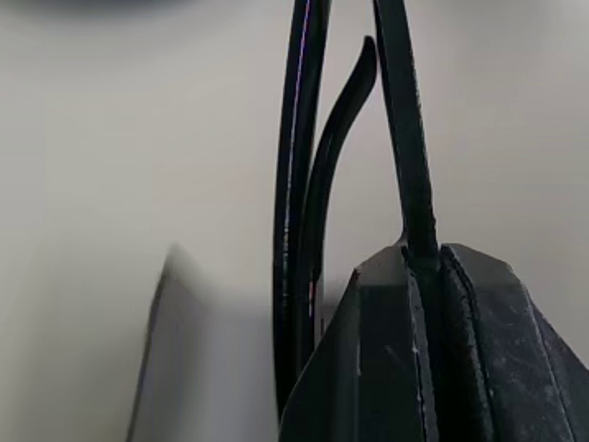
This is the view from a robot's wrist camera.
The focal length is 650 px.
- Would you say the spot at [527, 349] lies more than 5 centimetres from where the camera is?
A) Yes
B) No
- A
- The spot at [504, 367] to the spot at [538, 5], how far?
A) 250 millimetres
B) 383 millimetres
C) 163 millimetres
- A
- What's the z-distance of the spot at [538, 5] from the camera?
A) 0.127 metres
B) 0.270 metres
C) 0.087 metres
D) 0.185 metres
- B
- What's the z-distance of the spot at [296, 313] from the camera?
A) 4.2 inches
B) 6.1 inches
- A
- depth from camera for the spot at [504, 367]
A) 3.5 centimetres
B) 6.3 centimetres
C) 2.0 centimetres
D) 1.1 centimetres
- B
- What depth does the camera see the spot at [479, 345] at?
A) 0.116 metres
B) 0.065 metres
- B
